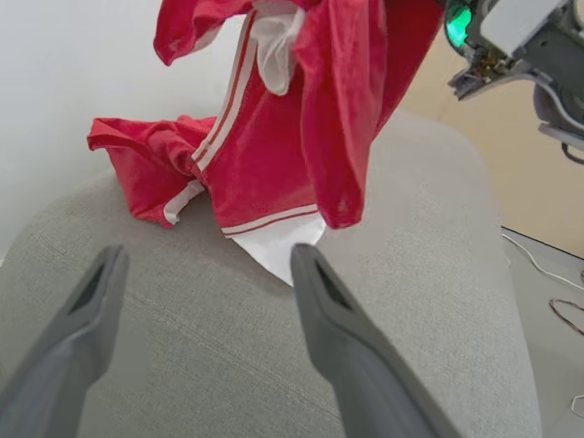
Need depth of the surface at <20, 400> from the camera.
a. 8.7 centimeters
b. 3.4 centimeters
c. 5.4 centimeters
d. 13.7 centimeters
c
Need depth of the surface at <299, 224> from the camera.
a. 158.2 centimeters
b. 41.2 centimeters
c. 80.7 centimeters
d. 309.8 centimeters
b
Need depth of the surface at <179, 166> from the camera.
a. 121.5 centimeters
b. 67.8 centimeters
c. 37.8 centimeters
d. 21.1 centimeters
c
